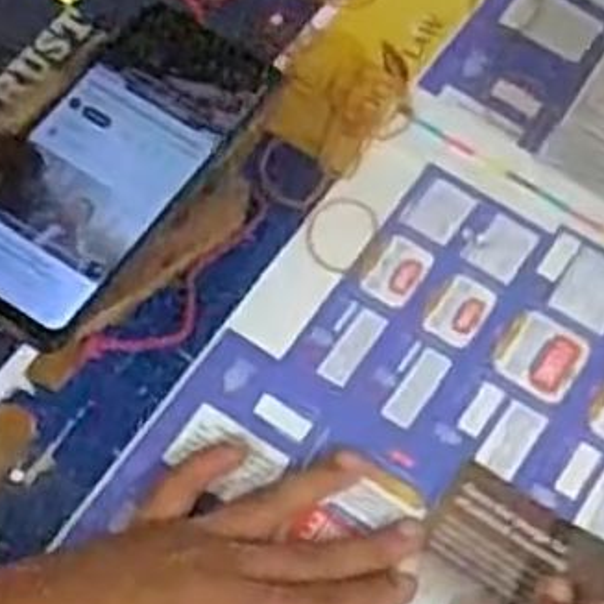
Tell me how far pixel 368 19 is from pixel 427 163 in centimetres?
8.8

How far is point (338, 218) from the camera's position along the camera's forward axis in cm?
56.8

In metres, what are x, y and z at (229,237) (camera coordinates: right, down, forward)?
(-0.033, -0.029, 0.559)

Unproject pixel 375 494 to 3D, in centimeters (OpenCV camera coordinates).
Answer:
(3.1, 8.1, 51.3)

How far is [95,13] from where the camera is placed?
61.6 cm

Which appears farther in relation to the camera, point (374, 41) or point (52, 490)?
point (374, 41)

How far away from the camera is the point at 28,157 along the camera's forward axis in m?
0.528

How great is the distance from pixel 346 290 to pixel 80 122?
0.138 meters

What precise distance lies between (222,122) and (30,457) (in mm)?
165

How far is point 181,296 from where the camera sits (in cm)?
54.7

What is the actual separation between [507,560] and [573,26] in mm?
274

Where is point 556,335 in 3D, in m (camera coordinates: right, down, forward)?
(0.114, 0.015, 0.545)

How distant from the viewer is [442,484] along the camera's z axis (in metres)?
0.516

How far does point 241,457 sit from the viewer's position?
1.691 feet

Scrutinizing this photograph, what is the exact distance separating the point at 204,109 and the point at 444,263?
12.9 centimetres

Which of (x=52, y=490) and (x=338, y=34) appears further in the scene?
(x=338, y=34)

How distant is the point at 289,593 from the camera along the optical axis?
0.465 meters

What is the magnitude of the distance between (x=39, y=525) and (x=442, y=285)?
205 mm

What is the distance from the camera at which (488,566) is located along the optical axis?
502 mm

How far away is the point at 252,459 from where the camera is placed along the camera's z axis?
0.516 meters

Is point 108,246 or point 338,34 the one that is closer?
point 108,246
